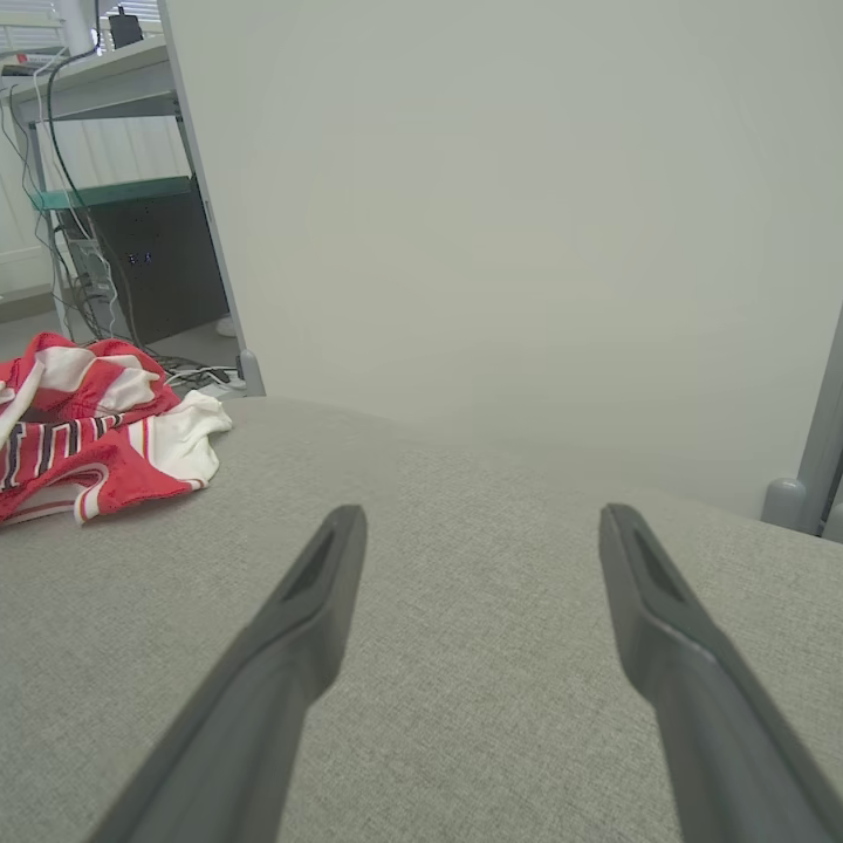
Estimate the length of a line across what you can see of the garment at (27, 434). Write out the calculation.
Real span ~ 10.6 cm
Endpoints: (7, 362), (50, 513)
Apparent span = sqrt((50 - 7)**2 + (513 - 362)**2) = 157 px
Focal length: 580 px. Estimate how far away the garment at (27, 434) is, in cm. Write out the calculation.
Distance from the camera = focal length * real span / apparent span = 580 * 10.6 / 157 = 39.2 cm
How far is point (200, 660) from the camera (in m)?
0.266
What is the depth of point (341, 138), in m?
0.776
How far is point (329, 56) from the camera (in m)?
0.732
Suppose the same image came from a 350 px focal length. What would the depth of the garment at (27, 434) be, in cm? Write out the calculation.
Distance from the camera = focal length * real span / apparent span = 350 * 10.6 / 157 = 23.6 cm
